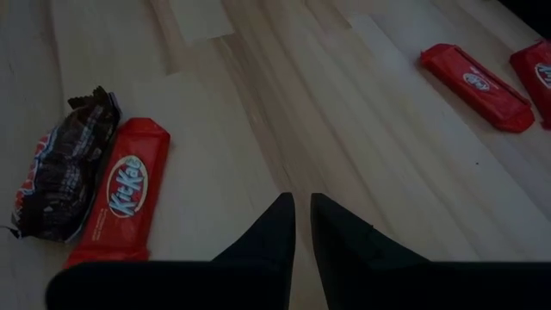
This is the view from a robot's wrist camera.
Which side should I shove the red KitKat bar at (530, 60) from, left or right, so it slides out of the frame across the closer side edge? left
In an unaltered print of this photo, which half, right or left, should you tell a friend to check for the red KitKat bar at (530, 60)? right
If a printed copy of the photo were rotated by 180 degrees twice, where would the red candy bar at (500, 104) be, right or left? right
